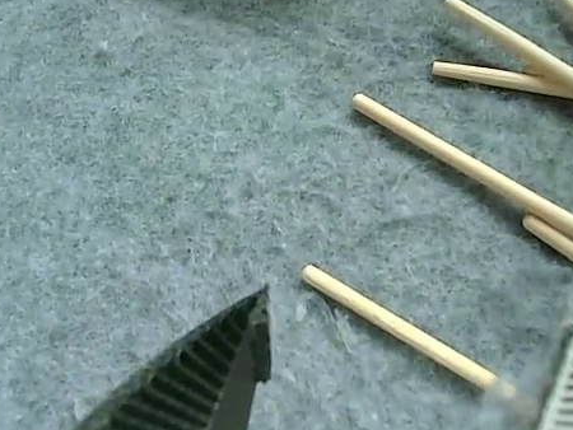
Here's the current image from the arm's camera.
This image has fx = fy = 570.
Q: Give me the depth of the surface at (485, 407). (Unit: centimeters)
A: 16.8
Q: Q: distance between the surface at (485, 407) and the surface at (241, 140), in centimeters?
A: 11.7
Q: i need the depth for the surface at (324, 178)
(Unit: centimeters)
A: 19.6
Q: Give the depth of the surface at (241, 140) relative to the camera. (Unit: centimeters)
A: 20.4
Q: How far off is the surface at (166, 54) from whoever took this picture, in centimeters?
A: 22.0
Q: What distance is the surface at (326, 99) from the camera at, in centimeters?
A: 20.6
